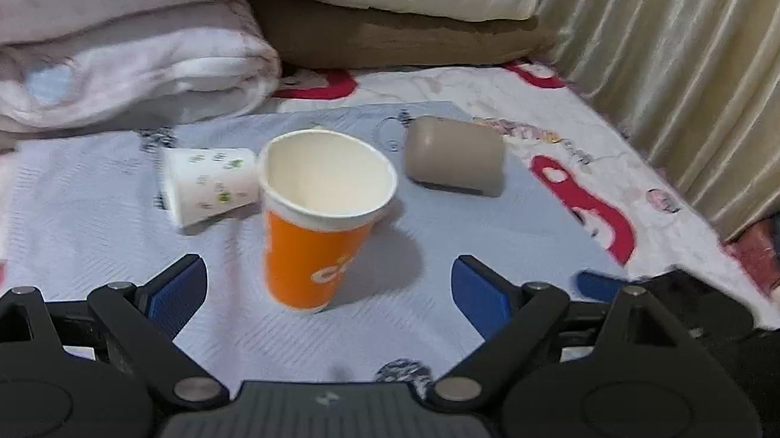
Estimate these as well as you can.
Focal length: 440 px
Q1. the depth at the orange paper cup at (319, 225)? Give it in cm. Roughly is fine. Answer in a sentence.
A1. Relative to the camera, the orange paper cup at (319, 225) sits at a depth of 26 cm.

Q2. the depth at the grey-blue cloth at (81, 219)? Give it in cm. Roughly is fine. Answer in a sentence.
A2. Relative to the camera, the grey-blue cloth at (81, 219) sits at a depth of 37 cm.

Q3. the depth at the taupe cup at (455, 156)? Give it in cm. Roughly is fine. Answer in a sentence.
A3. Relative to the camera, the taupe cup at (455, 156) sits at a depth of 46 cm.

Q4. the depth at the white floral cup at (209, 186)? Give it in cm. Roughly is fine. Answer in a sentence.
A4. Relative to the camera, the white floral cup at (209, 186) sits at a depth of 37 cm.

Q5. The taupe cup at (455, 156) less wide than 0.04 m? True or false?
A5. false

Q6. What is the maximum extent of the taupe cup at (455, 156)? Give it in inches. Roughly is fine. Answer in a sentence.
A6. A ruler laid along the taupe cup at (455, 156) would read about 5 in.

